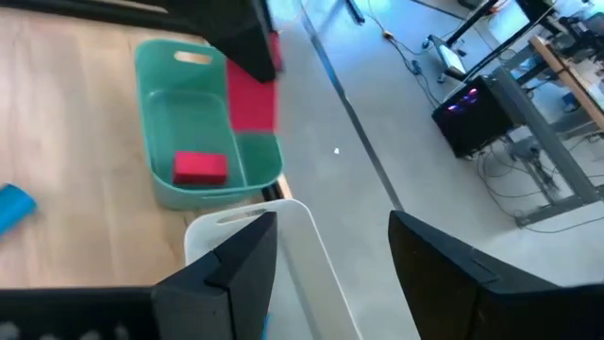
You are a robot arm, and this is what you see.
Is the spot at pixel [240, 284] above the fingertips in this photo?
No.

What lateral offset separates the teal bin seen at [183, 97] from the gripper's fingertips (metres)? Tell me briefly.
About 0.188 meters to the left, I think.

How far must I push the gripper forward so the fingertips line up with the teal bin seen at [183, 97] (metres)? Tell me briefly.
0.344 meters.

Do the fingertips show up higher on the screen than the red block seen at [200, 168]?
No.

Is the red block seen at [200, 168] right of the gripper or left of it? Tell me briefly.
left

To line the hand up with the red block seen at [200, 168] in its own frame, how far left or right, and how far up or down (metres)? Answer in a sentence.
Move 0.137 meters to the left and 0.067 meters down.

